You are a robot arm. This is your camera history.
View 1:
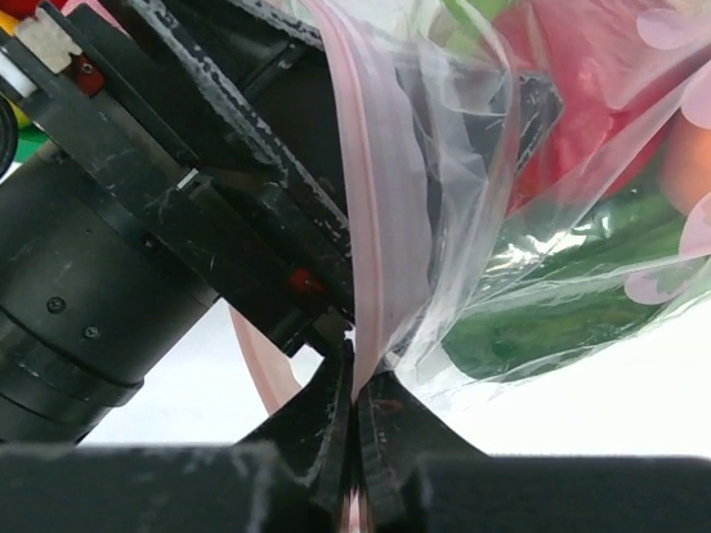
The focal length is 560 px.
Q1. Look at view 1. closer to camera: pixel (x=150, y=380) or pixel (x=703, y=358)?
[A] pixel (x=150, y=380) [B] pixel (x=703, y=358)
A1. B

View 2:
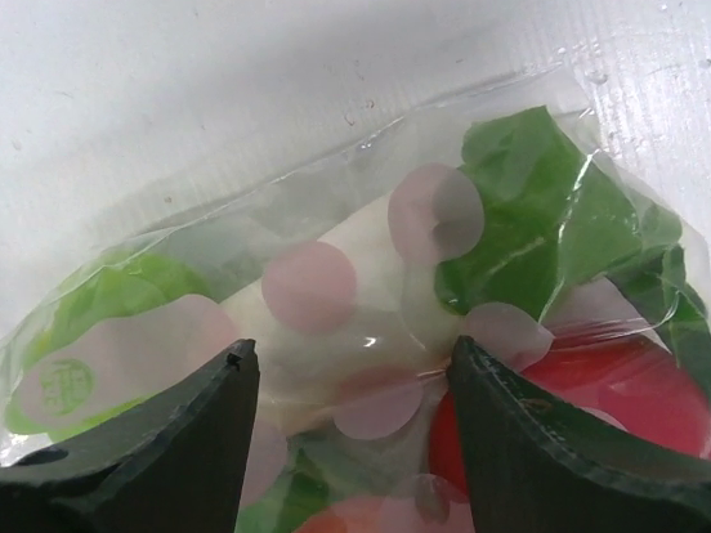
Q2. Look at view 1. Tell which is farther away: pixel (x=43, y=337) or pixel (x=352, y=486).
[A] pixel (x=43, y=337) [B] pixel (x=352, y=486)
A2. A

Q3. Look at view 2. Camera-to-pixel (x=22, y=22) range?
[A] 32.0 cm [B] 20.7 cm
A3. B

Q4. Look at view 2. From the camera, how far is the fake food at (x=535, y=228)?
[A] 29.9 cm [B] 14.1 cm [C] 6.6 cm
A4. B

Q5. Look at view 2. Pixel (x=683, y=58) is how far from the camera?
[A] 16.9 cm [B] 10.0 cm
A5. A

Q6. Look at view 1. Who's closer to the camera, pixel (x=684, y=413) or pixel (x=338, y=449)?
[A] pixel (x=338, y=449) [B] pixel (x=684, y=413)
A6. A

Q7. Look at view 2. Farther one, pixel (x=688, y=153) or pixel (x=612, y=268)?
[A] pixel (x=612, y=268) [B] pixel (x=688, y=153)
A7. B

